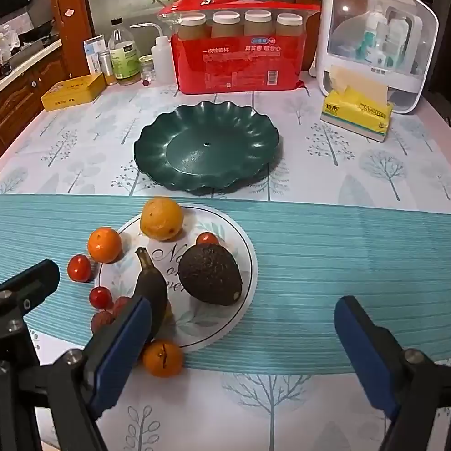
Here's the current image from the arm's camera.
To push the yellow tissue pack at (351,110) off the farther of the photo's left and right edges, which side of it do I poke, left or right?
right
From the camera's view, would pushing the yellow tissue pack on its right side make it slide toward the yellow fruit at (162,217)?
yes
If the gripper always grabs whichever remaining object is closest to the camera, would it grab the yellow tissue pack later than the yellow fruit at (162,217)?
yes
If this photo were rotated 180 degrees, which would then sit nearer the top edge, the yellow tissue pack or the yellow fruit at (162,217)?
the yellow fruit
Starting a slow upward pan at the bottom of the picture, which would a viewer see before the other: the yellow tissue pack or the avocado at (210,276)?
the avocado
